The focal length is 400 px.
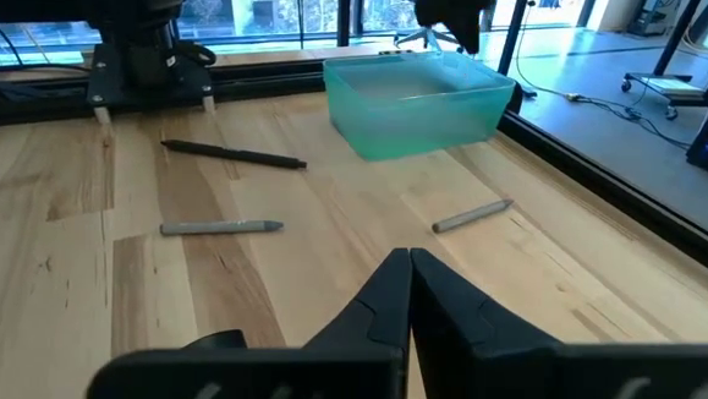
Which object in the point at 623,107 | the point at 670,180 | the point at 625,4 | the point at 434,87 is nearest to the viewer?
the point at 434,87

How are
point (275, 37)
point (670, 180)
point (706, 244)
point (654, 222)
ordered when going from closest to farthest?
point (706, 244), point (654, 222), point (670, 180), point (275, 37)

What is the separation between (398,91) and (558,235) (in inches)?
10.74

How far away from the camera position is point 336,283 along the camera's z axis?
0.876ft

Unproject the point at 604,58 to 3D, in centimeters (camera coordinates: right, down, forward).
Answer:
(248.5, -140.0, 375.3)

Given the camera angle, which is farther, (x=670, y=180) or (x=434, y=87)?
(x=670, y=180)

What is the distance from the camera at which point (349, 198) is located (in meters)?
0.342

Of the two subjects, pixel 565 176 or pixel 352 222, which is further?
pixel 565 176

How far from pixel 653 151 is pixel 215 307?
2.809 m

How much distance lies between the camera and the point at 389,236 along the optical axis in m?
0.307

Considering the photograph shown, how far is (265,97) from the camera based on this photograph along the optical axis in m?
0.503

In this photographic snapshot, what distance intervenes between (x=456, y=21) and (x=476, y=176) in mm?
145

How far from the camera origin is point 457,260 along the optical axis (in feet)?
0.950

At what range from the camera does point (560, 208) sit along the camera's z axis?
13.67 inches

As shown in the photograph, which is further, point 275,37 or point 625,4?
point 625,4

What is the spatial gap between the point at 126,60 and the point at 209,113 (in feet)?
0.320

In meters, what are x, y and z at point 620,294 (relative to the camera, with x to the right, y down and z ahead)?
(0.189, 0.067, 0.269)

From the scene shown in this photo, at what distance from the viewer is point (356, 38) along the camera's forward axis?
3.406 metres

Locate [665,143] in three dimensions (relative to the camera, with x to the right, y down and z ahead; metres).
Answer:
(1.965, -0.350, 2.366)

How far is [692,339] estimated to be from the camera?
241mm

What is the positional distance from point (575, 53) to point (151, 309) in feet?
14.824

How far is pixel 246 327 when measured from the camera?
23.6 centimetres

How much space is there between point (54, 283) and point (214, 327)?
11.0 cm
